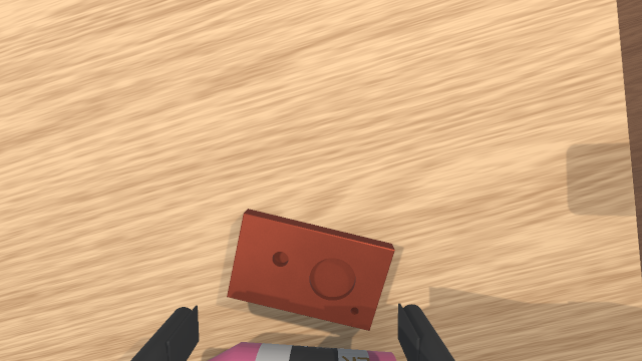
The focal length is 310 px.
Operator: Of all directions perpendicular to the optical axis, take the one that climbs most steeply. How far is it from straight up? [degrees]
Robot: 78°
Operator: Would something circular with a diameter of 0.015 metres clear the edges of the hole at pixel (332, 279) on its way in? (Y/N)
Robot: Y
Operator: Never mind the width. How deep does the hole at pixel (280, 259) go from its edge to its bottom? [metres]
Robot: 0.005 metres
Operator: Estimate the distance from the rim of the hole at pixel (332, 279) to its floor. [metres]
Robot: 0.004 metres
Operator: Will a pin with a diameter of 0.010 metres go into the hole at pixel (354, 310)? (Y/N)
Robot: N
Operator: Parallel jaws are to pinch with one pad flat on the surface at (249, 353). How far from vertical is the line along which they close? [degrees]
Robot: 85°
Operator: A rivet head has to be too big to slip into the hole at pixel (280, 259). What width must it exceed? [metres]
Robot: 0.009 metres
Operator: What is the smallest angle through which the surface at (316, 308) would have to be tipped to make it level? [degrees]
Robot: 0°
